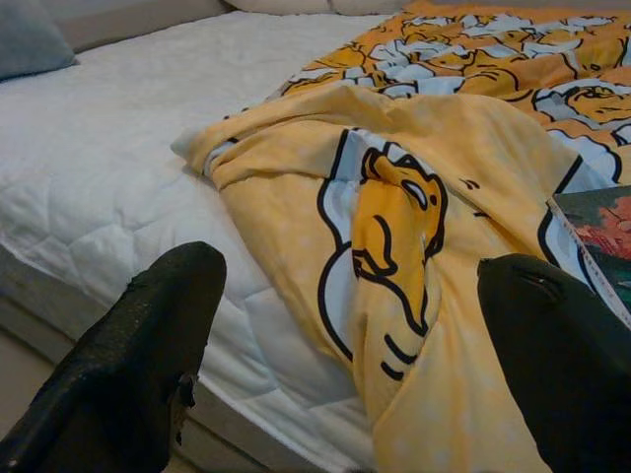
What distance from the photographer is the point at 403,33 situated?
0.99 m

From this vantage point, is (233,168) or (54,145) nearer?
(233,168)

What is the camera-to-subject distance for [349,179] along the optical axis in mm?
387

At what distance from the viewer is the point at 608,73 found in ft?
2.22

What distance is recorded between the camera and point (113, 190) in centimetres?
51.7

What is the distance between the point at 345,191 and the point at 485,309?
0.931 feet

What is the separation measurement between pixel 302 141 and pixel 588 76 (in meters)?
0.59

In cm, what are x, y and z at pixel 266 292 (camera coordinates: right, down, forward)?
(-4.7, 4.8, 36.7)

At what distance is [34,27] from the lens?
2.977 ft

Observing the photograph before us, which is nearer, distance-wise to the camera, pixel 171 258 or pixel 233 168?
pixel 171 258

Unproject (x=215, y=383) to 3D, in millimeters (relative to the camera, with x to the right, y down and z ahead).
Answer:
(-104, 145, 406)

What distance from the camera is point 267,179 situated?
39.1cm

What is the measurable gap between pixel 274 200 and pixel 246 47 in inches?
31.80

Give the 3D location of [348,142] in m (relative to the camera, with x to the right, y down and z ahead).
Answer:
(0.028, -0.091, 0.382)

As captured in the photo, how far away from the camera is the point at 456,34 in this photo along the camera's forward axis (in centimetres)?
95.4

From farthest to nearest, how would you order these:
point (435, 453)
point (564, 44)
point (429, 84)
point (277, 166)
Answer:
point (564, 44), point (429, 84), point (277, 166), point (435, 453)

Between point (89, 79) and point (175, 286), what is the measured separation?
3.365 feet

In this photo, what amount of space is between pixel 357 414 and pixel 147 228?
0.31 meters

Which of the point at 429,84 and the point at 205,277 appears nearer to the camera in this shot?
the point at 205,277

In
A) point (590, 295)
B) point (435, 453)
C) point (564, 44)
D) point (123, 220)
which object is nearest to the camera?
point (590, 295)

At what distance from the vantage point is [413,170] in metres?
0.37

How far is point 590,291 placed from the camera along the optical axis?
2.97 inches

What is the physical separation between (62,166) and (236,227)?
349mm
